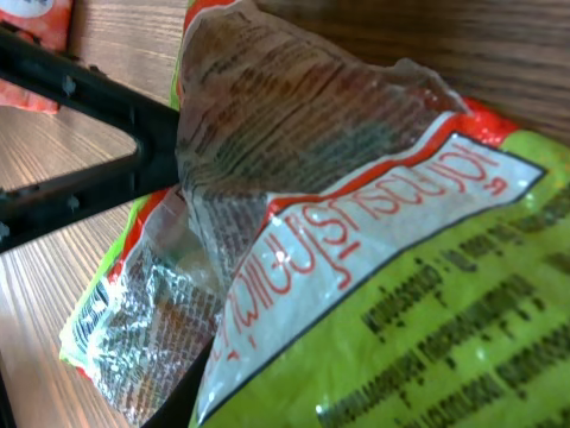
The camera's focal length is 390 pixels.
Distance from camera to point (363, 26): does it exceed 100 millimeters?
no
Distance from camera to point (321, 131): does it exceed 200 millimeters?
no
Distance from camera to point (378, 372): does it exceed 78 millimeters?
no
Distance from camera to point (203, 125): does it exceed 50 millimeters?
yes
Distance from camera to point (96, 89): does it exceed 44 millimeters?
yes
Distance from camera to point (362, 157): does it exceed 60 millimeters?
yes
